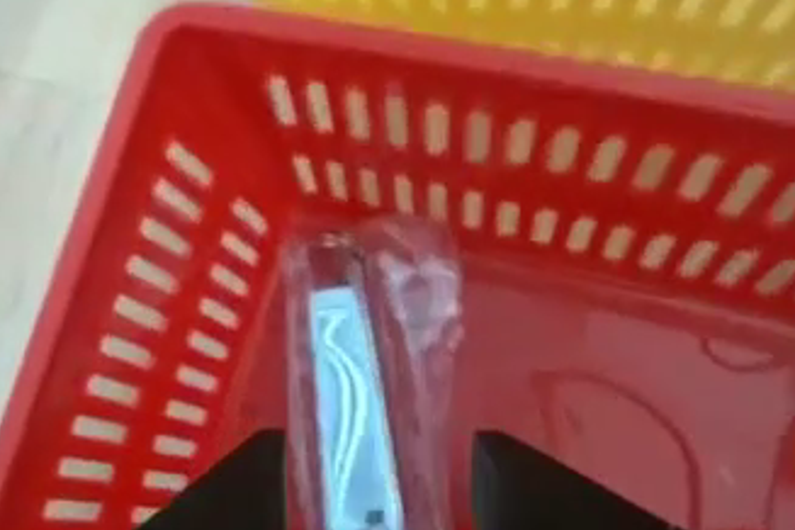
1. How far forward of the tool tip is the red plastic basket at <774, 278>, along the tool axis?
Along where the gripper points, the separation between its tips and the red plastic basket at <774, 278> is 3.9 cm.
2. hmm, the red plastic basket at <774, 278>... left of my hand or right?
Horizontally, the red plastic basket at <774, 278> is offset from the gripper to the right.
